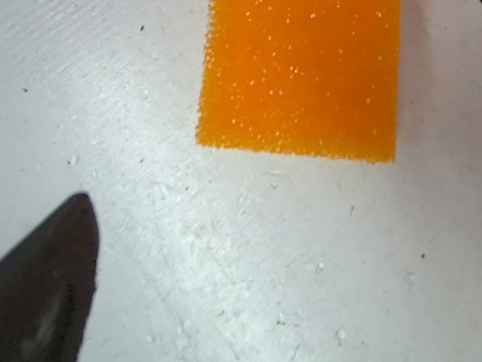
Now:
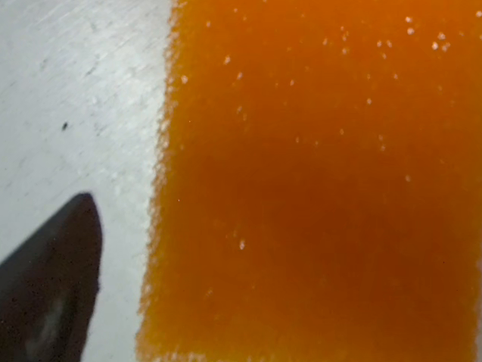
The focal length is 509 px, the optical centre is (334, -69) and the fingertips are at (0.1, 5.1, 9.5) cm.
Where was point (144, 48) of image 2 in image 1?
out of view
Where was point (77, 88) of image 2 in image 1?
[150, 3]
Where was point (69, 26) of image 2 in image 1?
out of view
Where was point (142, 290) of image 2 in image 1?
[199, 102]
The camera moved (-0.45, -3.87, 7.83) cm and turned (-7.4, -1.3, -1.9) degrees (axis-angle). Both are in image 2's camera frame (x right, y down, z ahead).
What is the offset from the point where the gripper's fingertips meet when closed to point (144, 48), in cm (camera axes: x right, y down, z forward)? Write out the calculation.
In image 1: out of view, so can't triangulate
Depth by eye ≈ 12.8 cm
Right of the camera = (x - centre x) · depth / focal length = (144 - 334) · 12.8 / 509 = -4.8 cm
Down from the camera = (y - centre y) · depth / focal length = (48 - (-69)) · 12.8 / 509 = 2.9 cm
Offset = (right, down, depth) - fingertips = (-4.8, 2.9, 12.8) - (0.1, 5.1, 9.5) = (-4.9, -2.2, 3.3) cm
Between the fingers? no
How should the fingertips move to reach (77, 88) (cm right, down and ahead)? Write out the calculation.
In image 1: (150, 3)
Lens distortion: small
Without the rotation = (150, 3) rotated by (7.4, 1.3, 1.9) degrees = (163, -69)
Parallax in y = -69 - 88 = -157 px
Pixels from centre = -69 - (-69) = 0 px
Depth = (focal length · move down - pixels from centre · move ahead) / parallax = (509 · (-3.87) - 0 · 7.83) / (-157) = (-1969.83 - 0) / (-157) = -1969.83 / (-157) = 12.5 cm
Right of the camera ≈ -6.3 cm
Down from the camera ≈ 3.6 cm
Offset = (right, down, depth) - fingertips = (-6.3, 3.6, 12.5) - (0.1, 5.1, 9.5) = (-6.4, -1.5, 3.0) cm
Between the fingers? no
